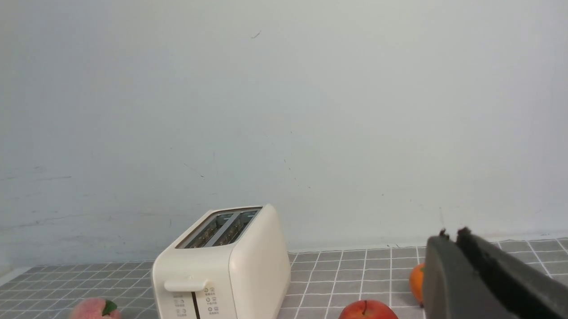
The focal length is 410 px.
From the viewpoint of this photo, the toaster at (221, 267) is 19.7 inches away.
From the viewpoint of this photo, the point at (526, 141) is 27.9 inches away.
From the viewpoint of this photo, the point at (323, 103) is 30.6 inches away.
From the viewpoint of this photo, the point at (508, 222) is 29.6 inches away.
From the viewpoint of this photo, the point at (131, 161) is 36.5 inches away.
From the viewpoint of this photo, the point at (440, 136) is 29.2 inches away.
